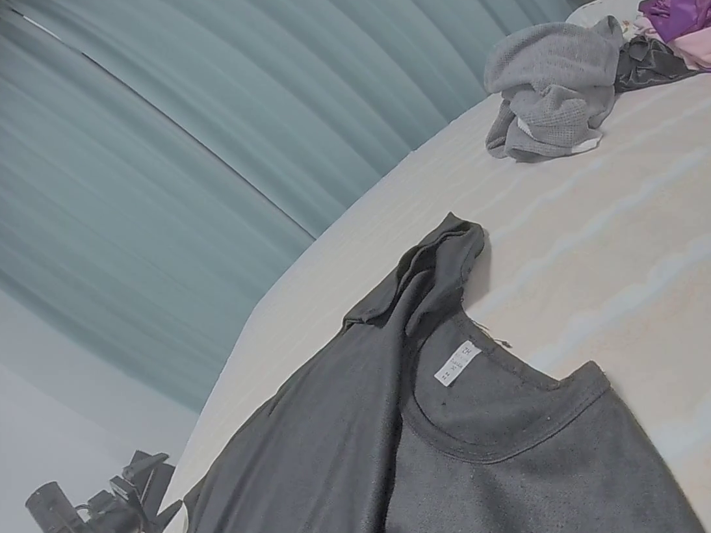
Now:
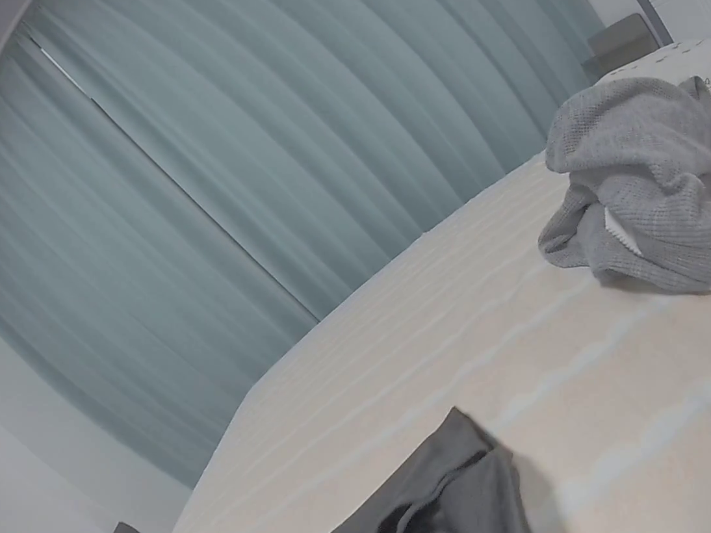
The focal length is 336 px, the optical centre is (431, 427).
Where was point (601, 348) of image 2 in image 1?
[504, 192]
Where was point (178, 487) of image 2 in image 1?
[187, 413]
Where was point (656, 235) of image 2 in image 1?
[534, 123]
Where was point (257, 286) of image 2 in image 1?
[256, 210]
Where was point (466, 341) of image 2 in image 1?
[431, 210]
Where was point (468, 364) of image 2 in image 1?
[431, 220]
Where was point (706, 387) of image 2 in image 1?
[550, 194]
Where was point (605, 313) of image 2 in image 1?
[512, 176]
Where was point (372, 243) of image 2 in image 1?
[363, 163]
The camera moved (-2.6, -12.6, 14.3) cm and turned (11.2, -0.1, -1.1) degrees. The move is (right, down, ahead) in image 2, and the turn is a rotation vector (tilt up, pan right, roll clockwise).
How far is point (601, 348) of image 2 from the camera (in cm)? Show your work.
In image 1: (504, 192)
Lens distortion: too large to triangulate
Depth ≈ 19.3 cm
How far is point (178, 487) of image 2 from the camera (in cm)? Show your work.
In image 1: (187, 413)
Lens distortion: too large to triangulate
Depth ≈ 198.3 cm
